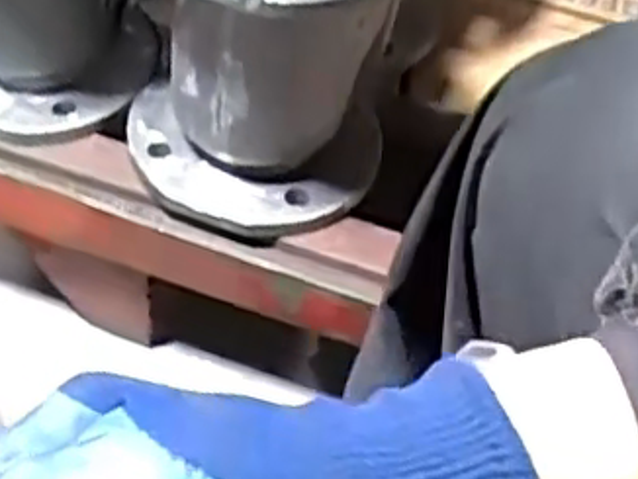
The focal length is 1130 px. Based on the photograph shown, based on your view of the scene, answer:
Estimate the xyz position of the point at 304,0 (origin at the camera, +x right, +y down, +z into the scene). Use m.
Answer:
(-0.008, -0.130, 0.610)

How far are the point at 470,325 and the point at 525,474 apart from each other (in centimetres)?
15.0

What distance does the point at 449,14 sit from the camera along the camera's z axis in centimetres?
101.5

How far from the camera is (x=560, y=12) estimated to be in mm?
989

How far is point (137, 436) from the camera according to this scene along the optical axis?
0.246 m

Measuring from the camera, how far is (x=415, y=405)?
269 millimetres

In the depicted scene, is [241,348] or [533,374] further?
[241,348]

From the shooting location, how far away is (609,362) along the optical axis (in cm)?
28.0

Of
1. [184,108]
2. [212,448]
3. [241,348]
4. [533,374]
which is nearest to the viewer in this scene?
[212,448]

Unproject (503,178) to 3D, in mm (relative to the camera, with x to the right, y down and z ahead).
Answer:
(61, -20, 375)

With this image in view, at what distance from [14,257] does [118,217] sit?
0.548ft

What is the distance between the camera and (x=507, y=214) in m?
0.381

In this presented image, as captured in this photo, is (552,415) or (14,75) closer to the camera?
(552,415)

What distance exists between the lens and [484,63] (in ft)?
3.025

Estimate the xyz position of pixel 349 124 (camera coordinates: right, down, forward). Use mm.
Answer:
(21, -80, 784)

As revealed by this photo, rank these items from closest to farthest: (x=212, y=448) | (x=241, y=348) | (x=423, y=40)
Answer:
(x=212, y=448)
(x=241, y=348)
(x=423, y=40)

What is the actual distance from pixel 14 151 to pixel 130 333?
0.160m

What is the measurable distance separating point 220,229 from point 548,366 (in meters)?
0.507

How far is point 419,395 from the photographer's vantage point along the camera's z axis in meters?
0.272

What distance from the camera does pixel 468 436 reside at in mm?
261

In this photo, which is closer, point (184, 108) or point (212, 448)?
point (212, 448)

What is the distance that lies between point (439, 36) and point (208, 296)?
42.0 cm

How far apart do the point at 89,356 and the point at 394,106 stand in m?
0.305
